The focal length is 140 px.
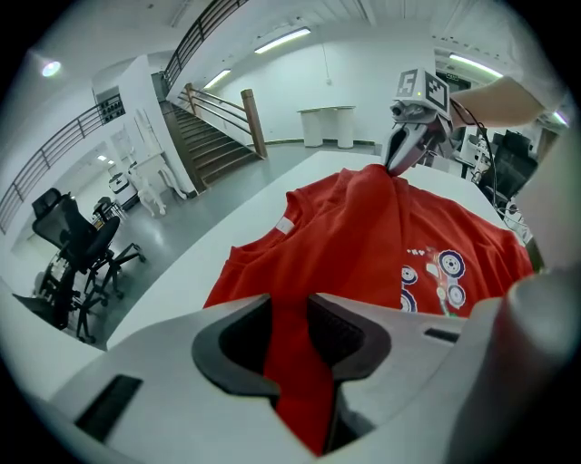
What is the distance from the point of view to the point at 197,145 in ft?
6.862

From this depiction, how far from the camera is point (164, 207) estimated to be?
1.606m

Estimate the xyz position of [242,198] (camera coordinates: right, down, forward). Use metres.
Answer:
(-0.503, -0.348, 1.432)

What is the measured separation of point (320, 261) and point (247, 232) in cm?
13.2

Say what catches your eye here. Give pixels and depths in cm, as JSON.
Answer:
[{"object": "neck label", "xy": [286, 224], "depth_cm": 19.6}]

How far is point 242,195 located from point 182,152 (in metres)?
1.034

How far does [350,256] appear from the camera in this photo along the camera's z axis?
0.131 m

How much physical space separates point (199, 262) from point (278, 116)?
3854 mm

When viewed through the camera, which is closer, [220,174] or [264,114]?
[220,174]

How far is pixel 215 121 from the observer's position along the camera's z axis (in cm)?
250.6

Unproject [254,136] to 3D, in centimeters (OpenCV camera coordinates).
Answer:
(-63.3, -174.8, 220.1)

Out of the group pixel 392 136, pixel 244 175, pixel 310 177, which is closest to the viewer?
pixel 392 136

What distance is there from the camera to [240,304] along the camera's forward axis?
8.8cm

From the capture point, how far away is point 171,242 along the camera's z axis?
1093 mm

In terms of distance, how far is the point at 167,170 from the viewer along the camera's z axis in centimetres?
141.6

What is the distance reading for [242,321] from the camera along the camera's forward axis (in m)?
0.071

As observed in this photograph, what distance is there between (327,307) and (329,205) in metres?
0.166
